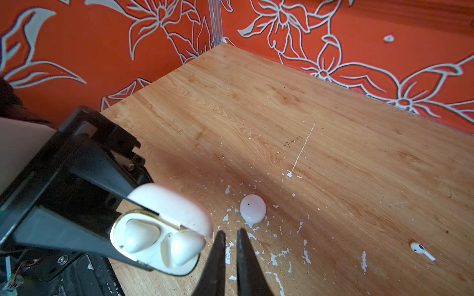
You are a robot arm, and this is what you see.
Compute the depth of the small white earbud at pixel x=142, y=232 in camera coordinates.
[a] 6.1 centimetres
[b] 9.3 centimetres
b
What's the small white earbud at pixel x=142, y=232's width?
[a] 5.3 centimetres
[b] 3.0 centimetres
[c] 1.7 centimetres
c
